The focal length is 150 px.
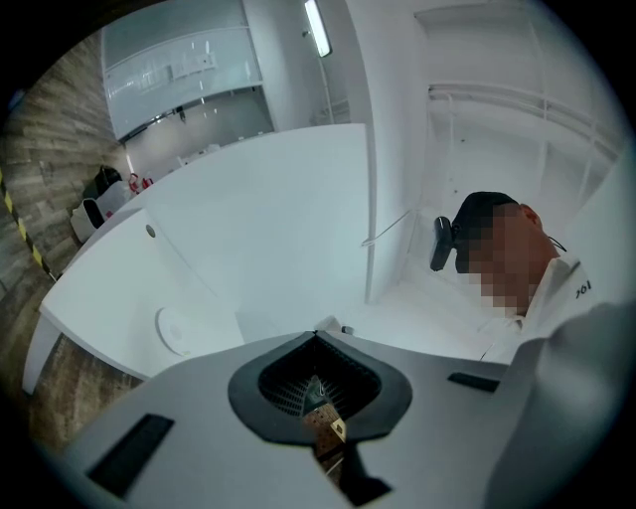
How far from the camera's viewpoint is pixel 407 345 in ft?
6.529

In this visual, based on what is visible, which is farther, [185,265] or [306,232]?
[306,232]

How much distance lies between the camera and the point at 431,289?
2.329 metres

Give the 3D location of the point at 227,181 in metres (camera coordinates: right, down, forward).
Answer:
(-0.451, -0.370, 0.635)

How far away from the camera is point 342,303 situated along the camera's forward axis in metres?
1.886

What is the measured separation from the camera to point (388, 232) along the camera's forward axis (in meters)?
1.683

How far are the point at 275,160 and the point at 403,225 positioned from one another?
182.1 cm

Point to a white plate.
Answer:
(171,328)

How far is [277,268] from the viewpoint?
41.66 inches

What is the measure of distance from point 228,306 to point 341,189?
3.913ft

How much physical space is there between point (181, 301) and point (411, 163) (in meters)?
2.294

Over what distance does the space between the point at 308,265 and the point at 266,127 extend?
2911 millimetres

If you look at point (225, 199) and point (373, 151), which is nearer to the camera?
point (225, 199)

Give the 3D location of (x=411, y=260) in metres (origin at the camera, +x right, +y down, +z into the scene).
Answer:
(1.664, 0.092, 2.410)

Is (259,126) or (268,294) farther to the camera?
(259,126)

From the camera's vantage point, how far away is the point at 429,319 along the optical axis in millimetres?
2180

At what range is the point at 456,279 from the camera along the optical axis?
6.296 ft

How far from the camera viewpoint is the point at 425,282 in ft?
7.787
